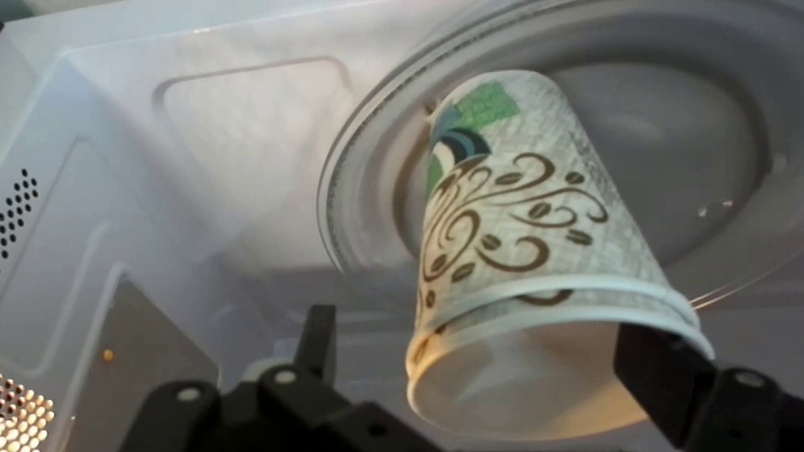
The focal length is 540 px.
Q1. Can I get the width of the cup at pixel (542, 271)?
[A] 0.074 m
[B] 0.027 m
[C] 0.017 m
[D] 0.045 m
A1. A

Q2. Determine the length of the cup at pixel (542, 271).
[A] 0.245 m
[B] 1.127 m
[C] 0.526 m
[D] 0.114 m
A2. D

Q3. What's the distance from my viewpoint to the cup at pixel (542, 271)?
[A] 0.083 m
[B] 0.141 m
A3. B

